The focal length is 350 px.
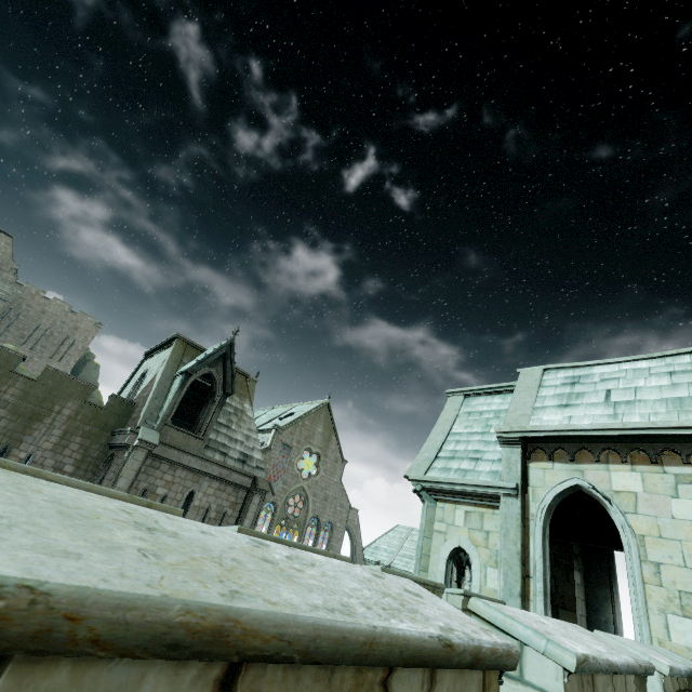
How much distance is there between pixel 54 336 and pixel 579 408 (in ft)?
189

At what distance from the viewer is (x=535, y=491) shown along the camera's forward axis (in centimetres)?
959

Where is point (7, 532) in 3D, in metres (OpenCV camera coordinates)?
(-0.63, 0.35, 0.64)

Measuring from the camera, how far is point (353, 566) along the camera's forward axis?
5.45 ft

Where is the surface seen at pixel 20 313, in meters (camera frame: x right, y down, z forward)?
(-41.10, -4.16, 43.62)

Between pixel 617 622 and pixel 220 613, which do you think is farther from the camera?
pixel 617 622

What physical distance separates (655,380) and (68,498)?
12297 millimetres

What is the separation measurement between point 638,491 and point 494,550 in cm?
382

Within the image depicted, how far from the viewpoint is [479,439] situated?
482 inches

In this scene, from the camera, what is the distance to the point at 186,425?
27797 millimetres

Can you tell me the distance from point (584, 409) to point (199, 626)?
11.3 m

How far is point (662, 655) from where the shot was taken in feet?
14.6

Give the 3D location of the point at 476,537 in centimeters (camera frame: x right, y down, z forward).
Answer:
(377, 555, 1000)

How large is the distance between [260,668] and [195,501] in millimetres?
19549

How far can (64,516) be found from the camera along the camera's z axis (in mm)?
816

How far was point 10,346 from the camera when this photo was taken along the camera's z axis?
1380 inches

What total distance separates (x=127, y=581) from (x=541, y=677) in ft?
8.20

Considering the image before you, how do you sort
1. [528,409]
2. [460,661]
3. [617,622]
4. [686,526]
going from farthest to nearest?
[617,622], [528,409], [686,526], [460,661]

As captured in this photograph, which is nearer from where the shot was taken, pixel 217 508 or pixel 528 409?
pixel 528 409

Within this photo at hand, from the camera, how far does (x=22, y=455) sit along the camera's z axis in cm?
1586

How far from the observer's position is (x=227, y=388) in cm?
1933

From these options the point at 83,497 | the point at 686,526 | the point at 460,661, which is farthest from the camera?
the point at 686,526

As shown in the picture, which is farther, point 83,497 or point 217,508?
point 217,508
